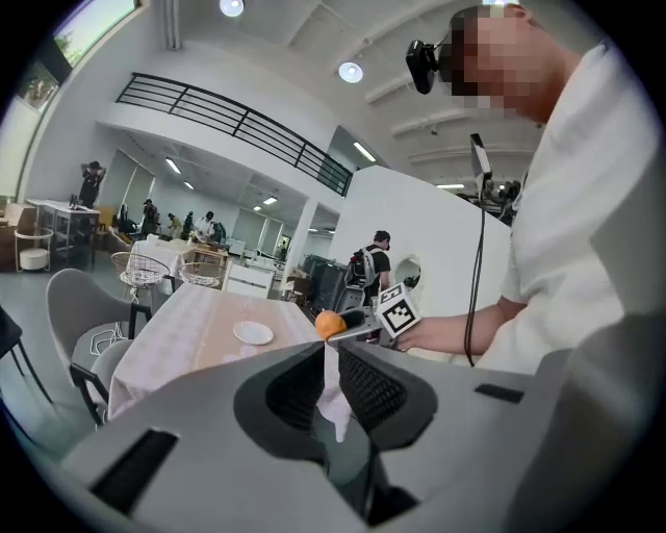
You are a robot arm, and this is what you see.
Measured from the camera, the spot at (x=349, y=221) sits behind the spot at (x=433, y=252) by 1.53 m.
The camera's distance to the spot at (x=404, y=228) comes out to 2.69 m.
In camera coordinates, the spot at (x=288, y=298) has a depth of 2.82 m.
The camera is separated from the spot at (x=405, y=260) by 2.58 m.
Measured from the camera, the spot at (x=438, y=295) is 2.07 m away.
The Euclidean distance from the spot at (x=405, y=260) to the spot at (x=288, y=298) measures 2.20 m.
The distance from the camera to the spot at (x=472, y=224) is 1.88 m.
